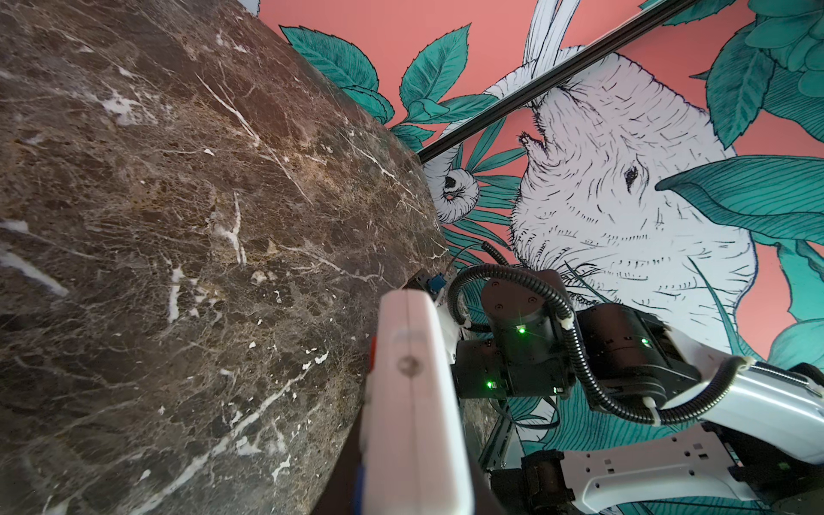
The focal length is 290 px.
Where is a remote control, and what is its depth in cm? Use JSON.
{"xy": [414, 401], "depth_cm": 5.6}
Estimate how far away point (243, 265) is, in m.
0.268
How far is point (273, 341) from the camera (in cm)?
26.8
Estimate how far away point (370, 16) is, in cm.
52.3
